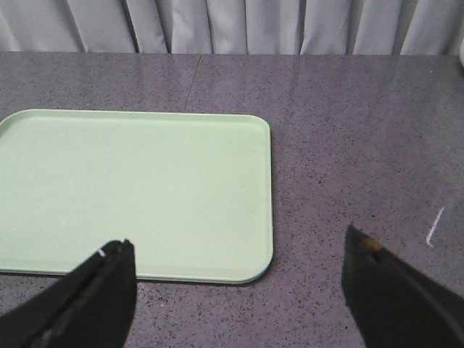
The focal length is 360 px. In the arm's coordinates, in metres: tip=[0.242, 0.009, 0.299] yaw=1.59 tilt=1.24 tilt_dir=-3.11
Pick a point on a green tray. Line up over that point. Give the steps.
Green tray: pixel (176, 184)
Going straight down, the gripper lands: below the picture
Gap right in the picture ≈ -0.076 m
Gap up in the picture ≈ 0.241 m
Picture right, in the arm's axes = (cos(yaw), sin(yaw)) = (cos(1.59), sin(1.59)) = (-0.019, 1.000)
Picture up, in the arm's axes = (-sin(yaw), cos(yaw)) = (-1.000, -0.019)
Move = gap right * picture right + gap up * picture up = -0.076 * (-0.019, 1.000) + 0.241 * (-1.000, -0.019) = (-0.240, -0.081) m
New position = tip + move = (0.242, 0.009) + (-0.240, -0.081) = (0.002, -0.072) m
Length of the move = sqrt((-0.240)^2 + (-0.081)^2) = 0.253 m
Lined up before the move (within 0.02 m)? 0.253 >= 0.02, so no
